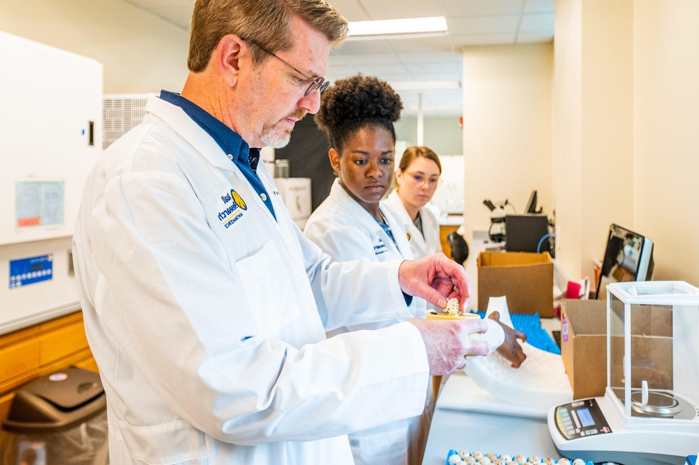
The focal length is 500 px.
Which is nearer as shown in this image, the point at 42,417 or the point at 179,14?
the point at 42,417

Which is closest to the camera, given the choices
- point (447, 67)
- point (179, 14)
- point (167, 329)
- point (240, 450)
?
point (167, 329)

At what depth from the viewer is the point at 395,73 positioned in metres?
6.34

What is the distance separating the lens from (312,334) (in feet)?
3.05

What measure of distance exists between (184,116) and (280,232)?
27 cm

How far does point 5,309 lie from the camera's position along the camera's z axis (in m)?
2.26

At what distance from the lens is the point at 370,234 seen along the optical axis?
1646 millimetres

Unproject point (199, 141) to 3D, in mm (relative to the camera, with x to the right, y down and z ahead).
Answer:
(-251, -152, 836)

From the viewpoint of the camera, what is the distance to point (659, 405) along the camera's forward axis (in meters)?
1.03

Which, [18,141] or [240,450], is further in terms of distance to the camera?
[18,141]

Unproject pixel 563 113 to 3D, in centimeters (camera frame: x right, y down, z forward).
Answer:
(127, -71, 295)

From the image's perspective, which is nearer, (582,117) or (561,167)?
(582,117)

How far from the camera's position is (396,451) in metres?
1.34

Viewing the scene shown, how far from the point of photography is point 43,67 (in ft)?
7.08

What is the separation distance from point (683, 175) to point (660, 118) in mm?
334

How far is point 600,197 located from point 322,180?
7.96 feet

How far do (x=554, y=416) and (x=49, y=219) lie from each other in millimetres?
2166

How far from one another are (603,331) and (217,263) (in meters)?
1.16

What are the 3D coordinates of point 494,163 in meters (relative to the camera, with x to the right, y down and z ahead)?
(1.45, -0.69, 5.00)

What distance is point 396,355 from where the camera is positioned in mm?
740

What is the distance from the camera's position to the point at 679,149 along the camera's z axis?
1498mm

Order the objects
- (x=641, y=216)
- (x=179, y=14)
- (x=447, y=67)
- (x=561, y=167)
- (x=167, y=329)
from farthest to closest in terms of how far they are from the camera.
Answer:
1. (x=447, y=67)
2. (x=179, y=14)
3. (x=561, y=167)
4. (x=641, y=216)
5. (x=167, y=329)

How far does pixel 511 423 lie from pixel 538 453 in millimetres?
147
